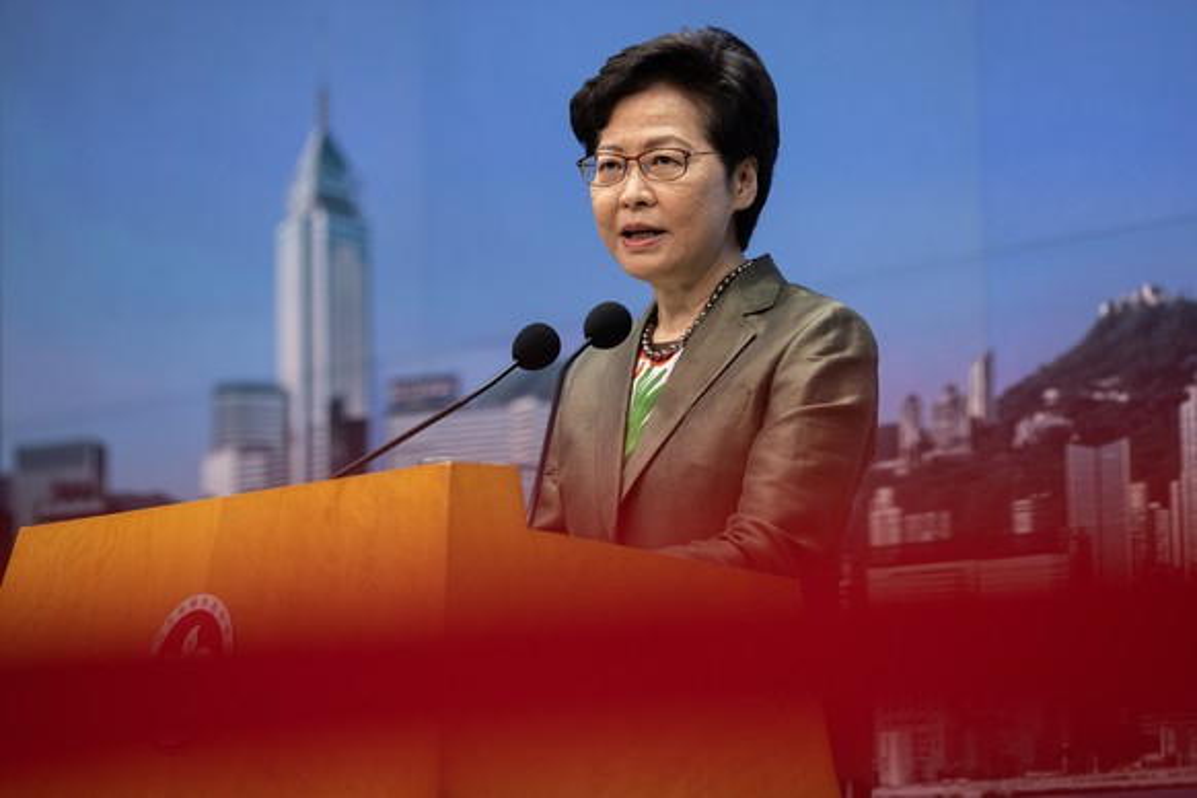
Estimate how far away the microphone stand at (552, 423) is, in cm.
530.3
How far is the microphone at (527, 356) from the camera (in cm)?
506.9
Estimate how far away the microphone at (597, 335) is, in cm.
513.3
